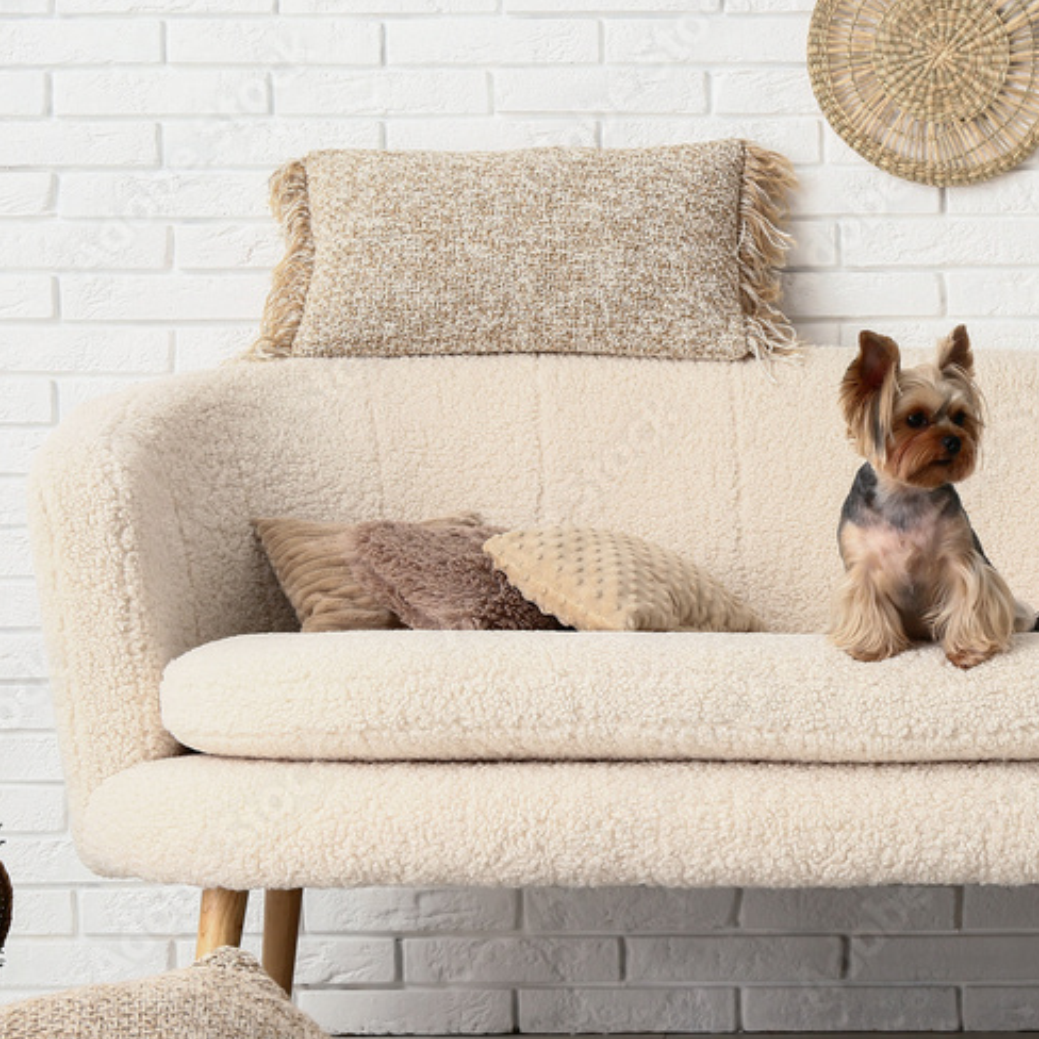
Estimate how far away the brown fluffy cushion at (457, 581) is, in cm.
207.2
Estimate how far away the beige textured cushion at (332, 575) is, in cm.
209.6
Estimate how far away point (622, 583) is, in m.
2.055
